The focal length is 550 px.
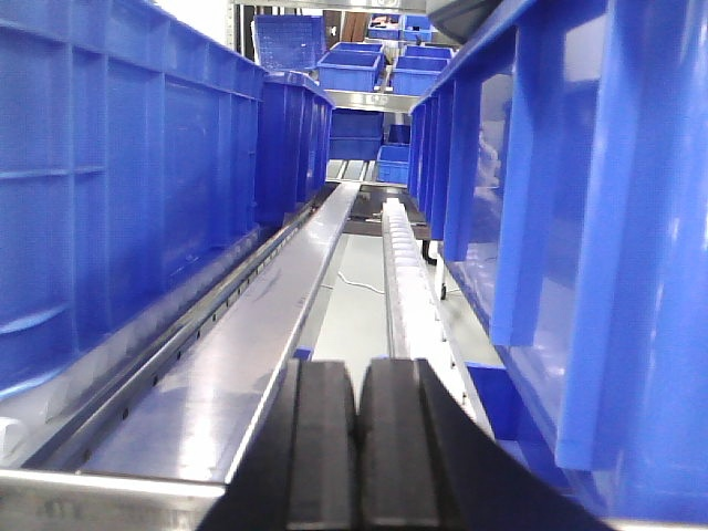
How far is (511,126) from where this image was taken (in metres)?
0.246

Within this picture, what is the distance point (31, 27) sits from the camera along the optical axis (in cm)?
19.7

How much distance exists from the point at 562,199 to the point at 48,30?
0.677ft

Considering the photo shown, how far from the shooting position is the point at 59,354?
239mm

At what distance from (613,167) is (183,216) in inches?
11.28

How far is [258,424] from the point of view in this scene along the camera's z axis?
0.207 metres

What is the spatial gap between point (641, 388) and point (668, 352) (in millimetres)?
15

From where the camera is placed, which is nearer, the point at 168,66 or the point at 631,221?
the point at 631,221

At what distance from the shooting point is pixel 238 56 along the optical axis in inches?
17.37

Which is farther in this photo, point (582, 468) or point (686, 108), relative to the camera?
point (582, 468)

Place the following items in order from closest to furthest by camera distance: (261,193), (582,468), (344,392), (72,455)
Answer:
(344,392)
(582,468)
(72,455)
(261,193)

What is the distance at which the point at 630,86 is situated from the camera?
15.4 centimetres

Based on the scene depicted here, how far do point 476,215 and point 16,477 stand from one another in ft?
0.949

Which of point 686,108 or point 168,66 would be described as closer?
point 686,108

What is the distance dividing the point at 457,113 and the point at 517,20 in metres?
0.186

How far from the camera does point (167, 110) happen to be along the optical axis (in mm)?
317

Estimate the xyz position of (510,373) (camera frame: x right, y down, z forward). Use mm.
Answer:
(76, 61, 266)

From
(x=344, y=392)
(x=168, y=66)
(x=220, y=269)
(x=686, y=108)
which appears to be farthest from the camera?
(x=220, y=269)

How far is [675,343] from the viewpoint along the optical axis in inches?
5.80

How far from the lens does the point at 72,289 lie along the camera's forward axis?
24.4cm

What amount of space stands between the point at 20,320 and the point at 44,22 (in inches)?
4.52

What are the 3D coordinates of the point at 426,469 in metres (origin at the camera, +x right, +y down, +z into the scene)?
(0.010, 0.031, 0.077)

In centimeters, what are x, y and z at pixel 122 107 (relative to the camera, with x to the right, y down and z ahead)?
(-11.1, -6.7, 26.4)
